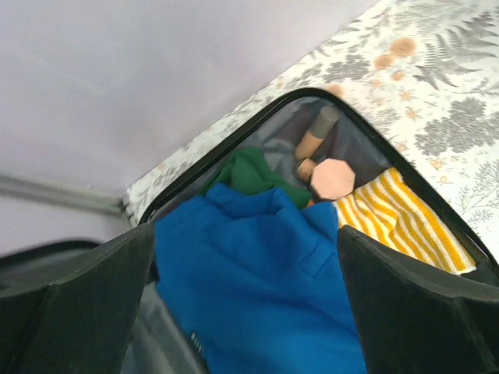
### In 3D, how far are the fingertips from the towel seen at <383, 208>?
326 mm

